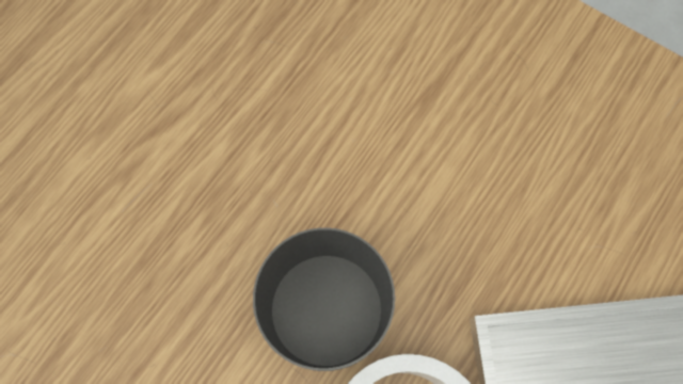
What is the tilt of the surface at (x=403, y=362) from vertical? 90°.
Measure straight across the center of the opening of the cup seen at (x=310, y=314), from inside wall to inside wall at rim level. 8 centimetres.
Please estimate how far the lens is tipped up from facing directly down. 17°.
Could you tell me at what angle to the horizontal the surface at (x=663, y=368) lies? 0°.
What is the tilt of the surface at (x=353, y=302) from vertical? 90°.
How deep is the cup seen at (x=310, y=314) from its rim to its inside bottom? 6 centimetres.
